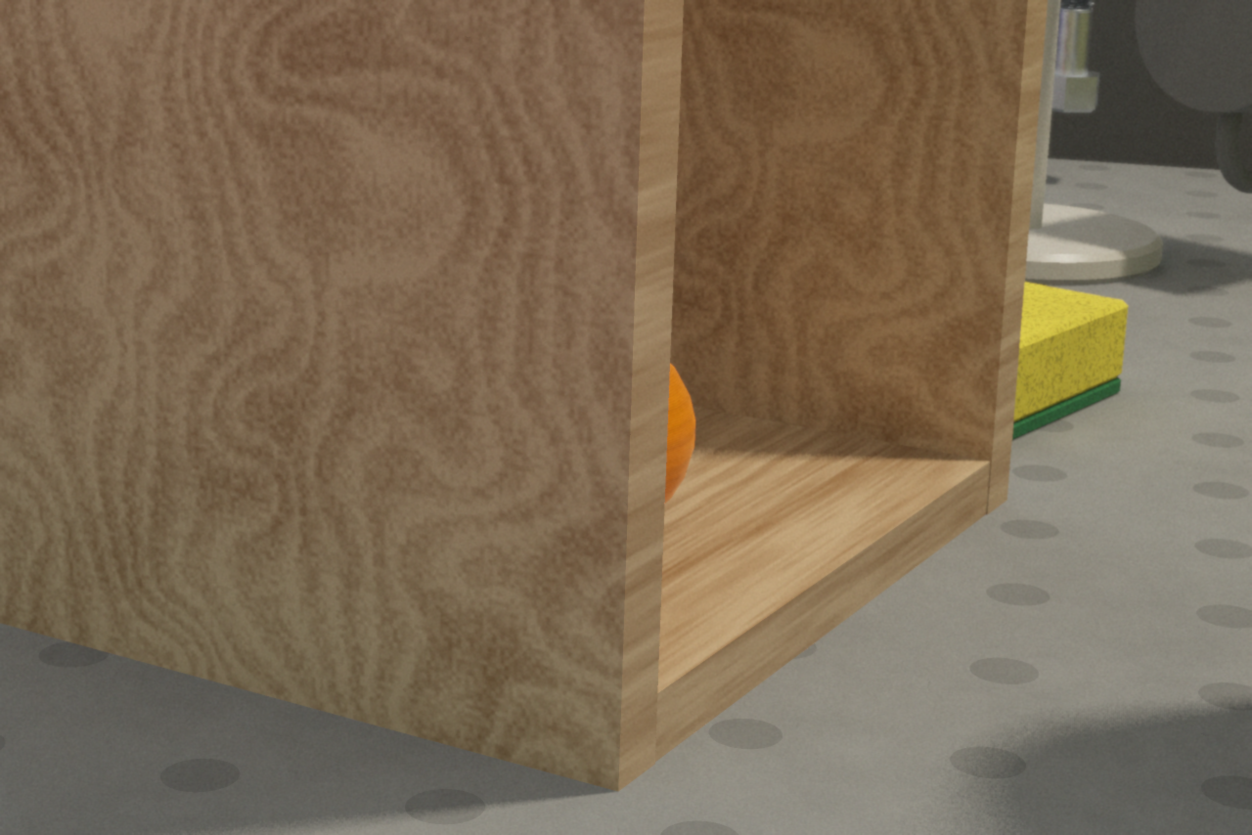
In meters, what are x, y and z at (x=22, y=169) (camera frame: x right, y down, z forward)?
(-0.152, -0.062, 0.595)

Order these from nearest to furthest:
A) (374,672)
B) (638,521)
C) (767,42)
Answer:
(638,521) → (374,672) → (767,42)

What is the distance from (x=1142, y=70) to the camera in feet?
4.426

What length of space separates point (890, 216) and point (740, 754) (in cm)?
23.1

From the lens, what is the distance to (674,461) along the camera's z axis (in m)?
0.652

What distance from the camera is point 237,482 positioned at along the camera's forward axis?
0.585 m

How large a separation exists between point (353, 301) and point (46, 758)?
0.130m

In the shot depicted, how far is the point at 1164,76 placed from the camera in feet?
3.423

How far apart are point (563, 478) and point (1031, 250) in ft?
1.873

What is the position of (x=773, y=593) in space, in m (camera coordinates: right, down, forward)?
(0.039, 0.047, 0.628)

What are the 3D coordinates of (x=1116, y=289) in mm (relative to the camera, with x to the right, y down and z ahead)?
(219, -57, 1058)

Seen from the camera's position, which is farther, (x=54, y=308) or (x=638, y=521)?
(x=54, y=308)

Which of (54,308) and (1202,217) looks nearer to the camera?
(54,308)

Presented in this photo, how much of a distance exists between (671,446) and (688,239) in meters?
0.147

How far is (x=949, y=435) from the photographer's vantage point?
0.751 meters

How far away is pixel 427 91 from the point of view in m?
0.530

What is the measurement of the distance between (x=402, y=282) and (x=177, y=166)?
68 mm

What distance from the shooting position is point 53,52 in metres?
0.581

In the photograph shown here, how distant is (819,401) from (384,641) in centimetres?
23.9

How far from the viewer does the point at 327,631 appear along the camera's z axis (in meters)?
0.582

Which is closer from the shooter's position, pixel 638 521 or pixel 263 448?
pixel 638 521

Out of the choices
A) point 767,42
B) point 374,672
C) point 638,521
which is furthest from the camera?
point 767,42

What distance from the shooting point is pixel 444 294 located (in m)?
0.541
